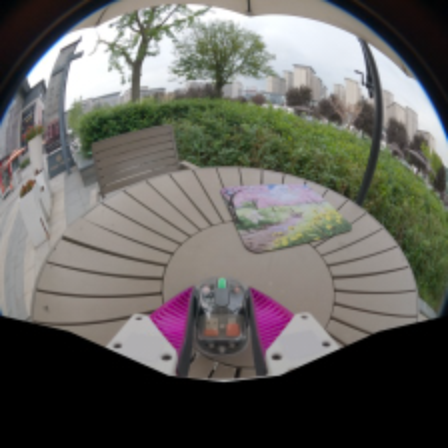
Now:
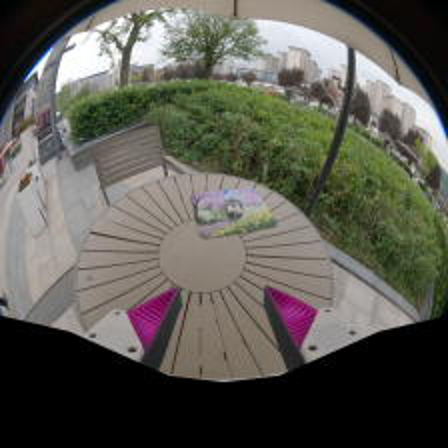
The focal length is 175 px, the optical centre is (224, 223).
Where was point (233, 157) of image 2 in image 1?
hidden
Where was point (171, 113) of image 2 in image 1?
[184, 127]
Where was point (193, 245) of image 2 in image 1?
[235, 264]
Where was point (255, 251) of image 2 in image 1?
[340, 269]
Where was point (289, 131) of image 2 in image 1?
[311, 140]
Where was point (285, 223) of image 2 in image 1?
[357, 225]
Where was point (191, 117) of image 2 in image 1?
[206, 131]
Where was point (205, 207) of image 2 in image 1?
[245, 204]
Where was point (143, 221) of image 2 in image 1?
[142, 223]
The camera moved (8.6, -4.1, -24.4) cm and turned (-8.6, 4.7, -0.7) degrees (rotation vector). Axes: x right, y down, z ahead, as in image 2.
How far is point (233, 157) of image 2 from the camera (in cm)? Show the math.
Match in image 1: hidden, so can't triangulate
Depth ≈ 202.8 cm
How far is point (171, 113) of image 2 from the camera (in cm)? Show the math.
Match in image 1: (184, 127)
Lens distortion: too large to triangulate
Depth ≈ 217.8 cm
